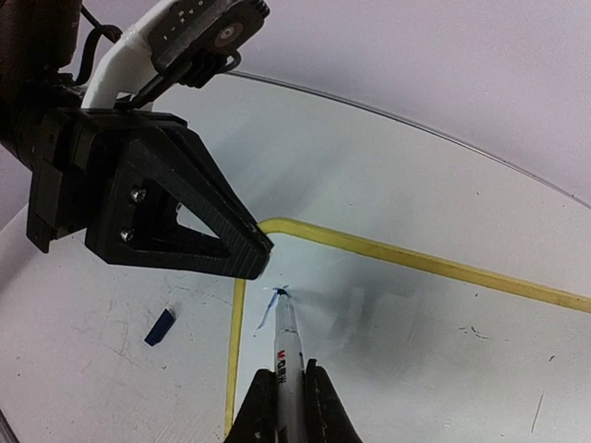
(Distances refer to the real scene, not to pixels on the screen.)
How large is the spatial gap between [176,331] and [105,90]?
25.4 cm

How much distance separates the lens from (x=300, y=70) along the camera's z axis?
24.05 inches

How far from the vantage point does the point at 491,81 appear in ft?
1.31

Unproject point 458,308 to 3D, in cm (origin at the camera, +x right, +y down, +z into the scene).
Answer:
(7.2, 3.5, 11.9)

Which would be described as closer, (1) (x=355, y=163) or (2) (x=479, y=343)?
(2) (x=479, y=343)

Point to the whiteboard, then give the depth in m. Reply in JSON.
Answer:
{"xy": [416, 318], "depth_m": 0.126}

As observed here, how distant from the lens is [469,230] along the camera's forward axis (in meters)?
0.36

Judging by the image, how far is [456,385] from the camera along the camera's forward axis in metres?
0.13

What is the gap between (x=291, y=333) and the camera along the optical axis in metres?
0.11

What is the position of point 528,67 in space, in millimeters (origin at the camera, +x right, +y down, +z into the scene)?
(359, -235, 343)

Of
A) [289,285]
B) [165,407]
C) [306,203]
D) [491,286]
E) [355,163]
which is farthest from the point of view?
[355,163]

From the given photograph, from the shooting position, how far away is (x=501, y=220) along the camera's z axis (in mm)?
372

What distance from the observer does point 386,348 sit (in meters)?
0.14

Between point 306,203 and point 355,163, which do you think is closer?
point 306,203

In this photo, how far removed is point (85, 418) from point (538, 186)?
690 millimetres

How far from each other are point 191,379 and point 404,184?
1.175 feet

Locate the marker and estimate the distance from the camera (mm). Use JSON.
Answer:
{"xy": [286, 346], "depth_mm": 103}

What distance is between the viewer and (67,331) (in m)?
0.30

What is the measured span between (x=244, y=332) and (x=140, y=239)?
7.1cm
